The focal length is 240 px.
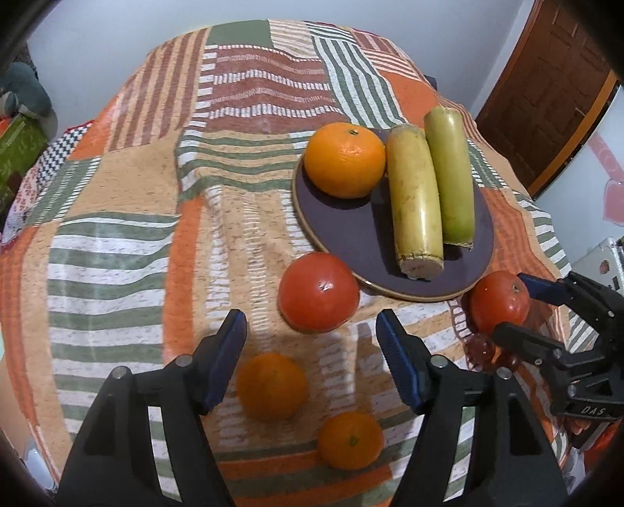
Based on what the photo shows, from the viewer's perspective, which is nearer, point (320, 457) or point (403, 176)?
point (320, 457)

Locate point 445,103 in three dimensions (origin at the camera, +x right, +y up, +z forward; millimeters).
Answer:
(273, 306, 370)

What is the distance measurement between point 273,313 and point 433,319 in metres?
0.106

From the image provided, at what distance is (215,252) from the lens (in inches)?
6.37

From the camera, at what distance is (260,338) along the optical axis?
13.4cm

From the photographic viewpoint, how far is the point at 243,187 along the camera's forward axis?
0.608 ft

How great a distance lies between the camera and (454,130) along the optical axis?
0.465ft

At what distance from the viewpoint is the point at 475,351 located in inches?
4.90

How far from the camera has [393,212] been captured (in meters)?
0.154

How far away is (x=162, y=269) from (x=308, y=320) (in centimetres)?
10.6

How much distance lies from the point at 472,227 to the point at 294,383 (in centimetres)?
16.1

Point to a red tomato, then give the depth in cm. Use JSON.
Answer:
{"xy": [318, 291], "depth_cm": 11.8}

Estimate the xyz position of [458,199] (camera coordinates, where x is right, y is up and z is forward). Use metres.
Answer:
(0.106, 0.038, 0.149)

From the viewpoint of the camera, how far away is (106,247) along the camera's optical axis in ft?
0.439

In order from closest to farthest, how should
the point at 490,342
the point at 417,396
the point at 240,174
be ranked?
the point at 417,396 → the point at 490,342 → the point at 240,174

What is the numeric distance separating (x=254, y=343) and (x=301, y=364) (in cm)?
3.0

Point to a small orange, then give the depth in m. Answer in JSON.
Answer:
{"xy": [272, 385], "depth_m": 0.101}

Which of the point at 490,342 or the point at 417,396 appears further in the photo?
the point at 490,342

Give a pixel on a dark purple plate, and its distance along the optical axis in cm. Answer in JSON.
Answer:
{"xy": [351, 238], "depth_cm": 16.9}

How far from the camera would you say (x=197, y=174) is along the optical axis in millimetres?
177

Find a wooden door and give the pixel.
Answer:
(546, 90)
